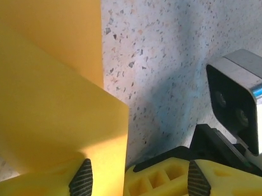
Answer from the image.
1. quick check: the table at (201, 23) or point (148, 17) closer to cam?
point (148, 17)
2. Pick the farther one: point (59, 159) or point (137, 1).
point (137, 1)
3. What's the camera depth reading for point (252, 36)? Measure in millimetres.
about 303 mm
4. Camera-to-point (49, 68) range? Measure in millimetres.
about 84 mm
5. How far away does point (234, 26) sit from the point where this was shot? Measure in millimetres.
about 241 mm
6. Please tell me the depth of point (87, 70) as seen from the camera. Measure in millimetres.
about 109 mm
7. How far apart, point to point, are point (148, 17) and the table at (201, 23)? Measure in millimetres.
about 68 mm
